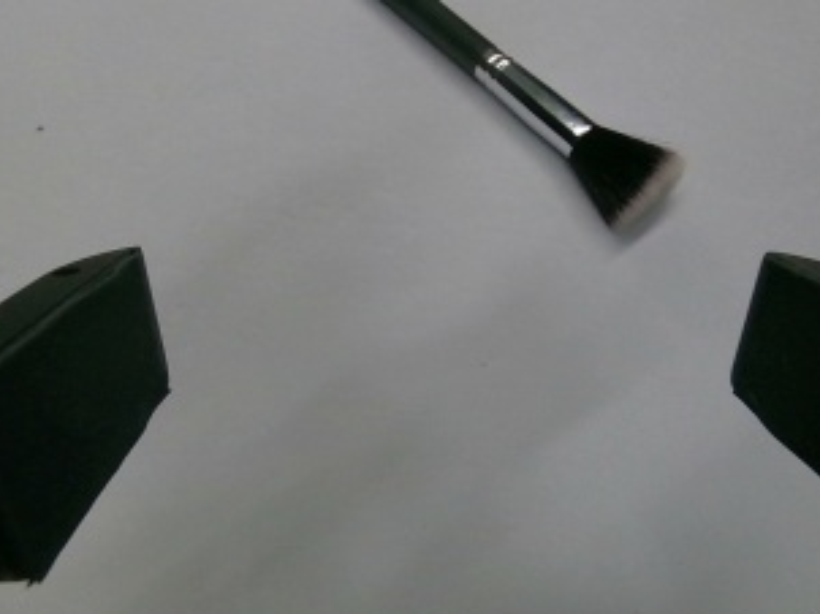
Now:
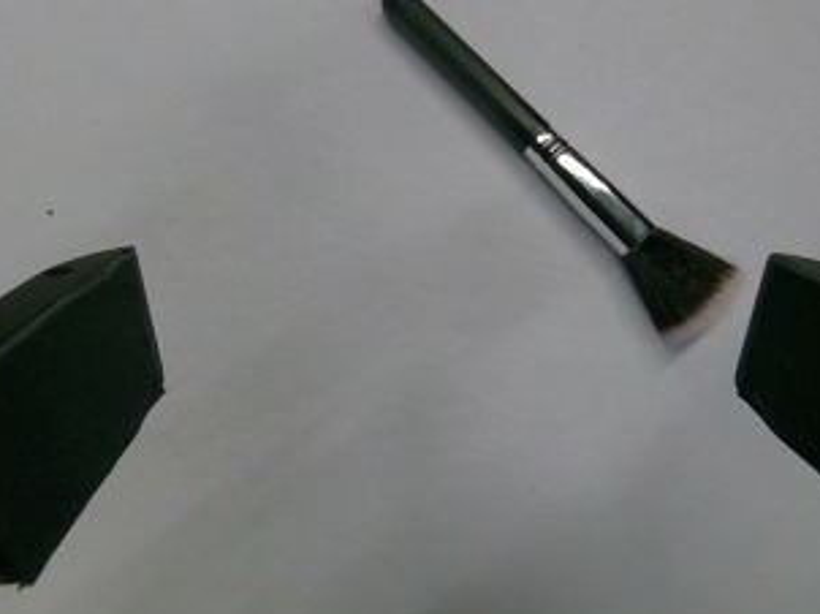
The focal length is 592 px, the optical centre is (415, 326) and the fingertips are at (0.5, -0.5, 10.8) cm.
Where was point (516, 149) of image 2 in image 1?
[467, 72]
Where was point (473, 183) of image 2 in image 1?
[434, 110]
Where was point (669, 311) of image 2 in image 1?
[613, 197]
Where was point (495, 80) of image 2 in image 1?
[445, 11]
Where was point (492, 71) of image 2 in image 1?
[444, 7]
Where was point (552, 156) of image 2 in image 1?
[499, 71]
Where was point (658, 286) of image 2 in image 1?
[602, 178]
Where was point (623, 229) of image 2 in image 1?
[565, 129]
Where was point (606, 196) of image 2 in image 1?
[548, 101]
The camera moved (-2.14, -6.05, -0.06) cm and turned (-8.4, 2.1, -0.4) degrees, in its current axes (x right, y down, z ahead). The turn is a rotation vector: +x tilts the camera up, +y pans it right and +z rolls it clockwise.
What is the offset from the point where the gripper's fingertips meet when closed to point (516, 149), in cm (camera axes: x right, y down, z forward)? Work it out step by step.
Same point in image 1: (467, 72)
Lens distortion: small
Corrected for the turn = (467, 72) rotated by (8.4, -2.1, 0.4) degrees = (451, -37)
Shift in y = -37 - 149 = -186 px
Pixels from centre = -37 - 326 = -363 px
Depth = (focal length * move down - pixels from centre * move ahead) / shift = (592 * (-6.05) - (-363) * (-0.06)) / (-186) = (-3581.6 - 21.78) / (-186) = -3603.38 / (-186) = 19.4 cm
Right of the camera = (x - centre x) * depth / focal length = (516 - 415) * 19.4 / 592 = 3.3 cm
Down from the camera = (y - centre y) * depth / focal length = (149 - 326) * 19.4 / 592 = -5.8 cm
From the fingertips = (right, down, depth) - fingertips = (3.3, -5.8, 19.4) - (0.5, -0.5, 10.8) = (2.8, -5.3, 8.6) cm
Would closing now pinch that exact spot? no
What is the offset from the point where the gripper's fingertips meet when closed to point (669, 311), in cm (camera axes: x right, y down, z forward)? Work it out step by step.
Same point in image 1: (613, 197)
Lens distortion: small
Corrected for the turn = (613, 197) rotated by (8.4, -2.1, 0.4) degrees = (598, 106)
Shift in y = 106 - 311 = -205 px
Pixels from centre = 106 - 326 = -220 px
Depth = (focal length * move down - pixels from centre * move ahead) / shift = (592 * (-6.05) - (-220) * (-0.06)) / (-205) = (-3581.6 - 13.2) / (-205) = -3594.8 / (-205) = 17.5 cm
Right of the camera = (x - centre x) * depth / focal length = (669 - 415) * 17.5 / 592 = 7.5 cm
Down from the camera = (y - centre y) * depth / focal length = (311 - 326) * 17.5 / 592 = -0.4 cm
From the fingertips = (right, down, depth) - fingertips = (7.5, -0.4, 17.5) - (0.5, -0.5, 10.8) = (7.0, 0.1, 6.7) cm
Would closing now pinch that exact spot? no
